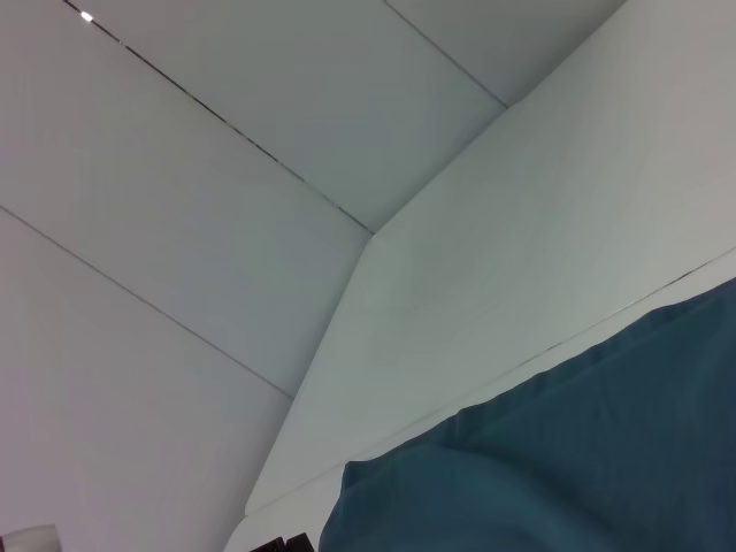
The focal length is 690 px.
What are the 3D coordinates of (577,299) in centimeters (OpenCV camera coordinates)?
(15.7, 1.6, 54.1)

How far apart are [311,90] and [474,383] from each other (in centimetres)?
70.3

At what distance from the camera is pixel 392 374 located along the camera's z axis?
2.595 feet

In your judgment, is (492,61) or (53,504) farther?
(492,61)

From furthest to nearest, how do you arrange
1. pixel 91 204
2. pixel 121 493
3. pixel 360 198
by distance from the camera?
pixel 360 198, pixel 91 204, pixel 121 493

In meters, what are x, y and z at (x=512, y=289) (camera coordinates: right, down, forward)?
(0.130, 0.009, 0.657)

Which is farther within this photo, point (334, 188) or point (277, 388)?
point (334, 188)

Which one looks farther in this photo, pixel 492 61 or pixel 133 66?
pixel 133 66

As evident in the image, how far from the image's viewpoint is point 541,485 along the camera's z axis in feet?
1.413

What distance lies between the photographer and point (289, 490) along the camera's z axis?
0.849m

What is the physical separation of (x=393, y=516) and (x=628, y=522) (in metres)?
0.254

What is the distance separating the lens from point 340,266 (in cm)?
129.1

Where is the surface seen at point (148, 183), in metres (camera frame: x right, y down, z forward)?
(-0.366, -0.155, 1.135)

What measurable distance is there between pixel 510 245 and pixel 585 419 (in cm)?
31.9

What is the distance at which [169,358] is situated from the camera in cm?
103.7

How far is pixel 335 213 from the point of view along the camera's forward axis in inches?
52.09

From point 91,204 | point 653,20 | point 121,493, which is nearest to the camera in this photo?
point 653,20

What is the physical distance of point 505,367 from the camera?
57.2 centimetres

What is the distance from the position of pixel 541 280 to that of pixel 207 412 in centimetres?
60.5

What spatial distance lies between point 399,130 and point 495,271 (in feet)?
1.656

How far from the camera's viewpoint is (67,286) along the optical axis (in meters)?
0.998

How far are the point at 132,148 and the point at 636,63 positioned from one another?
0.779 meters

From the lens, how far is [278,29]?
108.3cm
